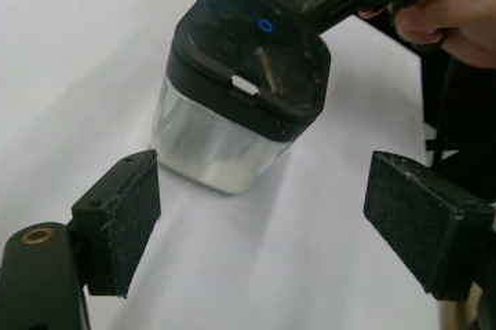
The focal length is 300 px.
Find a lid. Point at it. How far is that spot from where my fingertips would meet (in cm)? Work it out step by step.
Where the fingertips would meet: pixel (259, 170), depth ≈ 11.2 cm
Lid: pixel (250, 59), depth ≈ 13.5 cm
Ahead = object depth − fingertip depth = 13.5 − 11.2 = 2.3 cm
Right of the fingertips ≈ -0.2 cm
Down from the fingertips ≈ -5.0 cm
Straight-line distance = √(ahead² + right² + down²) = √(2.3² + (-0.2)² + (-5.0)²) = 5.5 cm
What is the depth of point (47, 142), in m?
0.170
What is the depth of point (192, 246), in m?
0.172
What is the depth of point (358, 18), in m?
0.392
